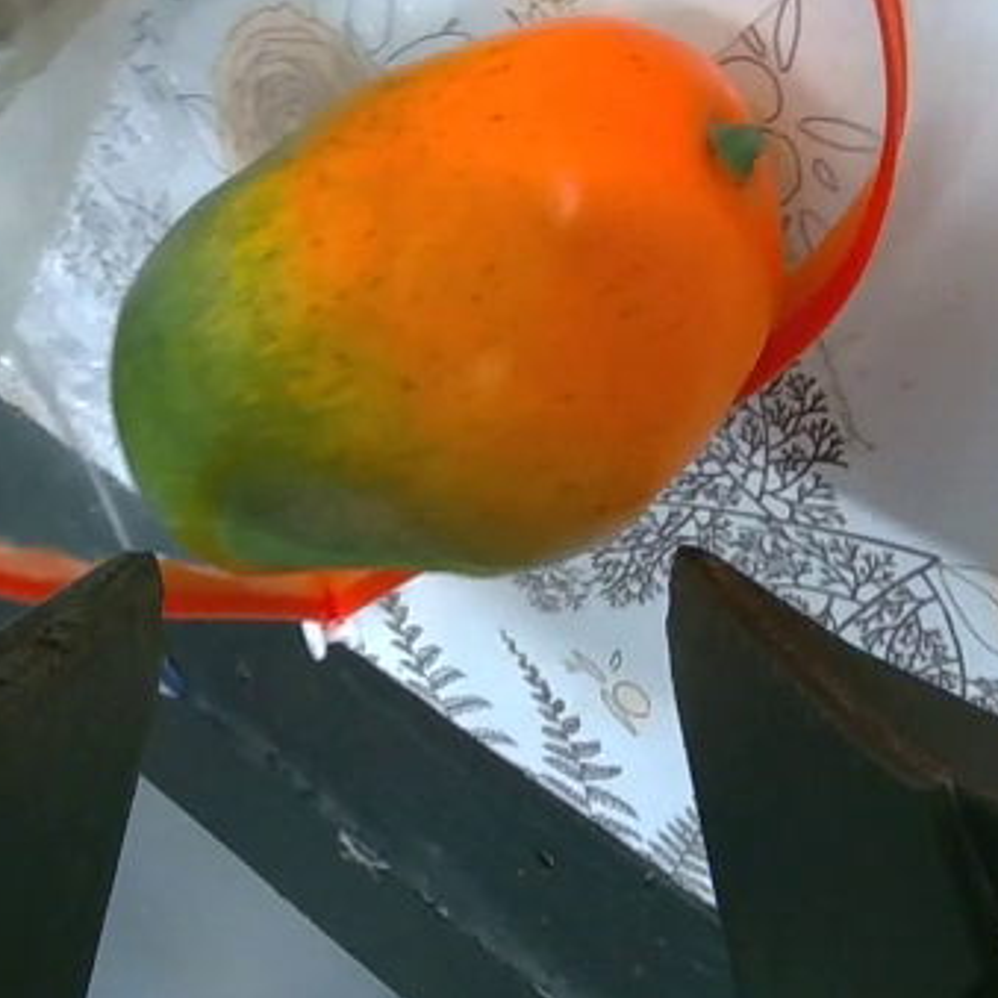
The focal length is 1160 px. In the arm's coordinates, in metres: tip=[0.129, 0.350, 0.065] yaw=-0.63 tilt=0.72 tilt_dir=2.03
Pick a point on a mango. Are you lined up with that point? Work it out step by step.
Mango: pixel (446, 331)
Spot straight below the gripper: (414, 579)
Offset right in the picture ≈ 0.007 m
Offset up in the picture ≈ 0.040 m
Picture right, in the arm's axes = (cos(yaw), sin(yaw)) = (cos(-0.63), sin(-0.63)) = (0.808, -0.589)
Picture up, in the arm's axes = (-sin(yaw), cos(yaw)) = (0.589, 0.808)
Move = offset right × picture right + offset up × picture up = 0.007 × (0.808, -0.589) + 0.040 × (0.589, 0.808) = (0.029, 0.028) m
Target = tip + move = (0.129, 0.350) + (0.029, 0.028) = (0.158, 0.378) m
Length of the move = √(0.029² + 0.028²) = 0.040 m
Lined up (within 0.02 m)? 0.040 ≥ 0.02, so no
